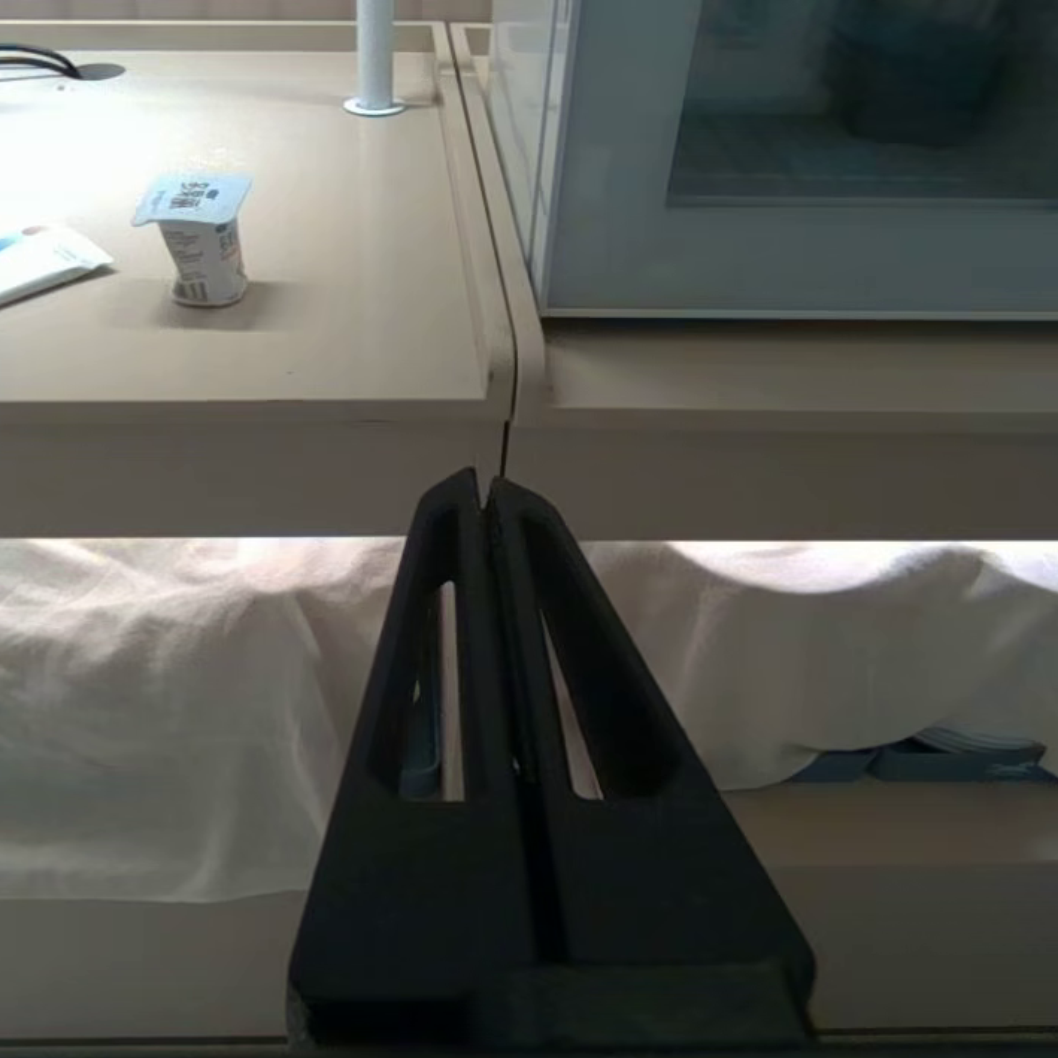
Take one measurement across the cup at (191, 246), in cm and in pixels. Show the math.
Physical size ≈ 7.7 cm
Opposite edges: (191, 173), (191, 306)
Apparent size = 306 − 173 = 133 px
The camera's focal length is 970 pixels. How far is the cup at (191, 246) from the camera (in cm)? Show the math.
Depth = focal length × physical size / apparent size = 970 × 7.7 / 133 = 56.2 cm
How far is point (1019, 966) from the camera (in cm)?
101.7
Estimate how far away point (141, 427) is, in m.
0.523
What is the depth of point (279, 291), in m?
0.609
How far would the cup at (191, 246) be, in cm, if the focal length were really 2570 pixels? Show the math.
Depth = focal length × physical size / apparent size = 2570 × 7.7 / 133 = 148.8 cm
